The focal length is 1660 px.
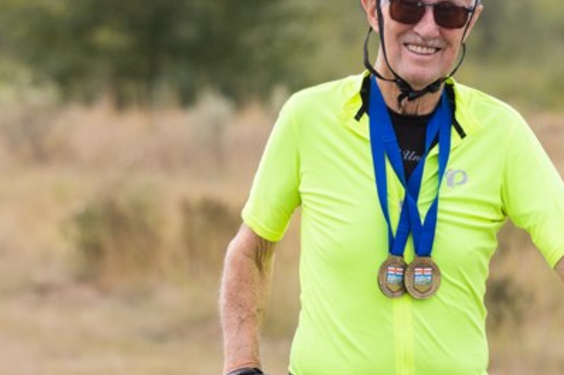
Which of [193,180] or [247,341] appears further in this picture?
[193,180]

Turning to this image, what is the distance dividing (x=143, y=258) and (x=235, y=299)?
38.7ft

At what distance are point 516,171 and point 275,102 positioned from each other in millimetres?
22718

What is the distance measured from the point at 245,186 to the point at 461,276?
16.0 meters

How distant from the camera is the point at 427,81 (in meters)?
3.46

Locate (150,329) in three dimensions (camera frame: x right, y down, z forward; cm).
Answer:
(-104, 113, 1339)

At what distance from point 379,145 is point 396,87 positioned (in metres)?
0.14

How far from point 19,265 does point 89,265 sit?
1379 mm

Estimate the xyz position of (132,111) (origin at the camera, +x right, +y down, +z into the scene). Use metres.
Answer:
(-2.42, -1.24, 27.53)

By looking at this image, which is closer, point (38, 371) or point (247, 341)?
point (247, 341)

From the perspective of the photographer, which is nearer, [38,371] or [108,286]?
[38,371]

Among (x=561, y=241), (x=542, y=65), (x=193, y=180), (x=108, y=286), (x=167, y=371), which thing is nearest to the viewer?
(x=561, y=241)

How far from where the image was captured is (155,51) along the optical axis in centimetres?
3325

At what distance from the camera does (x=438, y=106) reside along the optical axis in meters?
3.52

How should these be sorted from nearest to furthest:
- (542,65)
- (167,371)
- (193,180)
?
(167,371)
(193,180)
(542,65)

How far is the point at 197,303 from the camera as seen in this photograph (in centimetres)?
1385

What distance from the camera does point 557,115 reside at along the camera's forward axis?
2791cm

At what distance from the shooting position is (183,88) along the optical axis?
3269cm

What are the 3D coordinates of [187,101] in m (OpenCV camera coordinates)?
(-1.82, -1.68, 32.86)

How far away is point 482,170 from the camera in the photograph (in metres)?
3.47

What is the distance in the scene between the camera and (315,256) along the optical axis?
140 inches

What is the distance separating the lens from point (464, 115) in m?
3.51

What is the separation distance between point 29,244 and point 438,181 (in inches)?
561
